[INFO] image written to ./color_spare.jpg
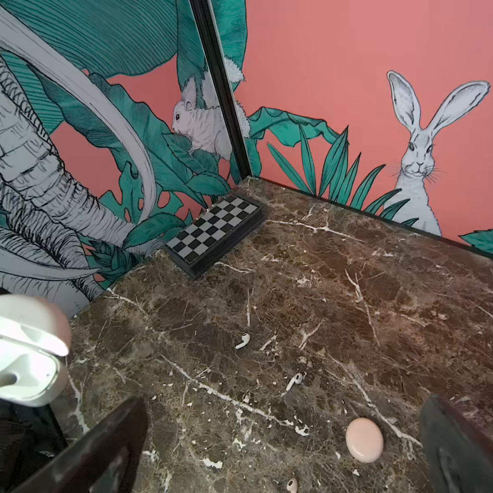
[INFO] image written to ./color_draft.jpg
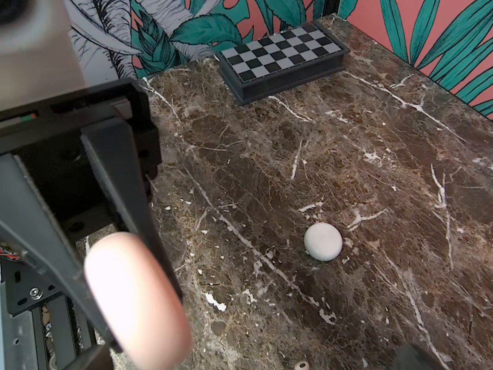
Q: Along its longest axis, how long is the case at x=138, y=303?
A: The real-world length of the case at x=138, y=303 comes to approximately 48 mm.
